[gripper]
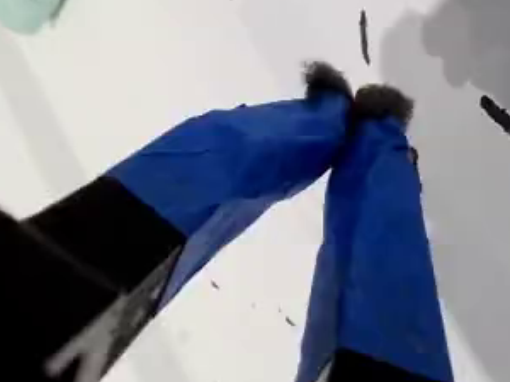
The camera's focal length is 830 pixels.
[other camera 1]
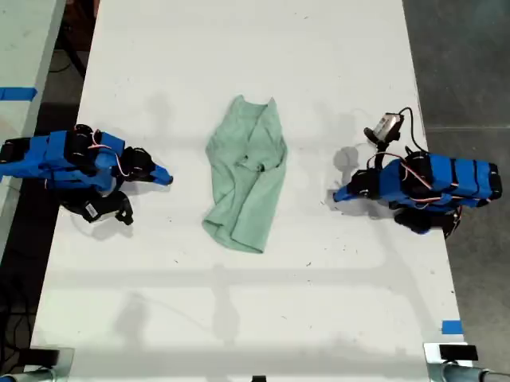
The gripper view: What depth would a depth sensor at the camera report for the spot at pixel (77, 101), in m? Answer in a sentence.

The z-distance from the camera to the spot at pixel (77, 101) is 0.286 meters.

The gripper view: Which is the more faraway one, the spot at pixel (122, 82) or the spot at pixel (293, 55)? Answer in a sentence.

Out of the spot at pixel (122, 82) and the spot at pixel (293, 55), the one further from the camera is the spot at pixel (122, 82).

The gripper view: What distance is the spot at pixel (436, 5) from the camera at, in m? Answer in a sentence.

The camera is separated from the spot at pixel (436, 5) by 0.144 meters.

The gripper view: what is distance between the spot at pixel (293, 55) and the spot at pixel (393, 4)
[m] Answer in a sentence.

distance from the spot at pixel (293, 55) to the spot at pixel (393, 4) is roughly 0.033 meters

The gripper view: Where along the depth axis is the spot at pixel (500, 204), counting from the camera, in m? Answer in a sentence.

The spot at pixel (500, 204) has a depth from the camera of 0.143 meters.

